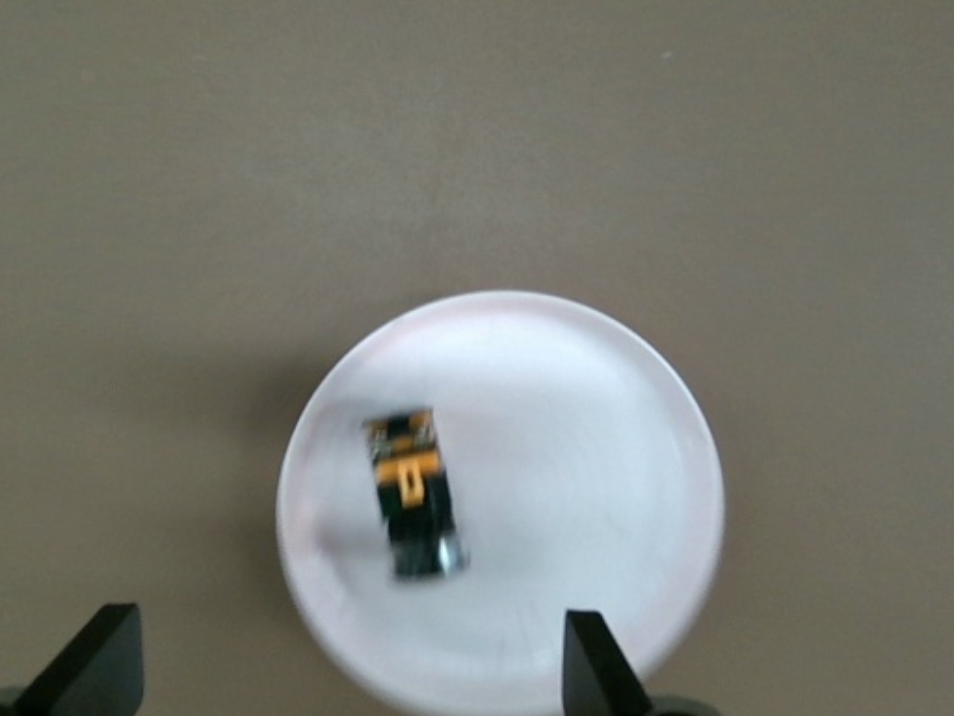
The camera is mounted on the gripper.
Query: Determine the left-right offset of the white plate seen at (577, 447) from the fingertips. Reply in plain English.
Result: 85 mm to the right to line up with the white plate.
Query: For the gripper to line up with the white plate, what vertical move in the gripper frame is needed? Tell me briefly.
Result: Offset is 8 mm up.
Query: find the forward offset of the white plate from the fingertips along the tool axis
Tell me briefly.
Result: Roughly 144 mm.
